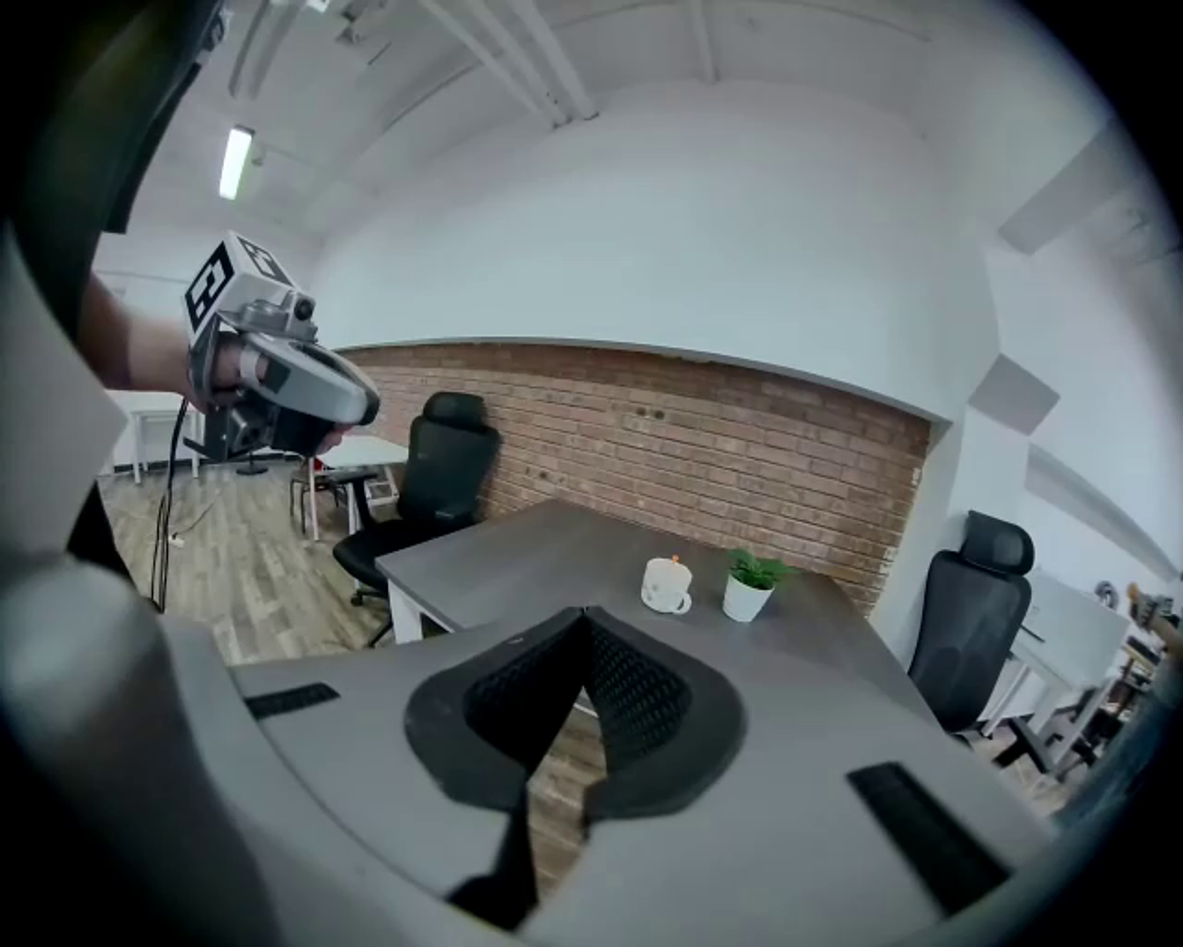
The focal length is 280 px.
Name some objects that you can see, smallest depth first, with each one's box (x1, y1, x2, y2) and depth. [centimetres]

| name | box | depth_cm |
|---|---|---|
| potted green plant | [723, 549, 797, 623] | 55.1 |
| white ceramic mug | [641, 559, 693, 614] | 55.1 |
| black office chair | [333, 392, 499, 597] | 131.9 |
| white table | [309, 435, 409, 542] | 135.8 |

